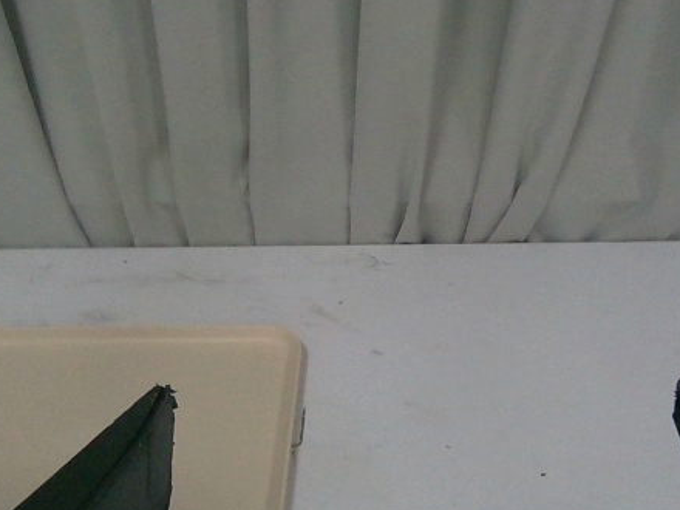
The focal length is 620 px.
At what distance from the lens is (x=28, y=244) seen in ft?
2.165

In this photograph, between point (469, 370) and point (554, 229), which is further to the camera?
point (554, 229)

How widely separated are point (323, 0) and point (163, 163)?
0.717 ft

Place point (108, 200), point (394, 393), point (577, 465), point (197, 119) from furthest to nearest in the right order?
point (108, 200), point (197, 119), point (394, 393), point (577, 465)

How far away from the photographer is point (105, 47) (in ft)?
1.683

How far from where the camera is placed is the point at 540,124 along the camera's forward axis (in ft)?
1.816

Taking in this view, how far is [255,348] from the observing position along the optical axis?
51.4 centimetres

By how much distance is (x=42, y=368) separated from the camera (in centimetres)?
49.8

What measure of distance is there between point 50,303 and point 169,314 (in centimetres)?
11.8

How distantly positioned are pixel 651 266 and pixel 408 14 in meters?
0.349

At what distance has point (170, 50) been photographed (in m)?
0.517

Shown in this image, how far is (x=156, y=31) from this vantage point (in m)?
0.506

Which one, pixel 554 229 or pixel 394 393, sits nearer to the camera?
pixel 394 393

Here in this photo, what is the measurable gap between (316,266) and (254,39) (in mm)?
226

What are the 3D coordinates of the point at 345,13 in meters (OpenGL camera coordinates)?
(0.005, 0.200, -0.507)

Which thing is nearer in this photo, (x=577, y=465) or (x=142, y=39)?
(x=577, y=465)

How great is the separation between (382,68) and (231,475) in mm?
342

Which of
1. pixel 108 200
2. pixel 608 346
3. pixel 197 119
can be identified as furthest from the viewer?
pixel 108 200

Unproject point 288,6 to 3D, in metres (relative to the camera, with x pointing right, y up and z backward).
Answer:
(-0.042, 0.201, -0.497)

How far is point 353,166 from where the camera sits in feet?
1.926

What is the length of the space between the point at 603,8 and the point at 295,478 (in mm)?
431

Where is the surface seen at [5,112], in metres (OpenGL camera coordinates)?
(-0.304, 0.130, -0.559)

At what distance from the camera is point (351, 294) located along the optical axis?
58.1 centimetres
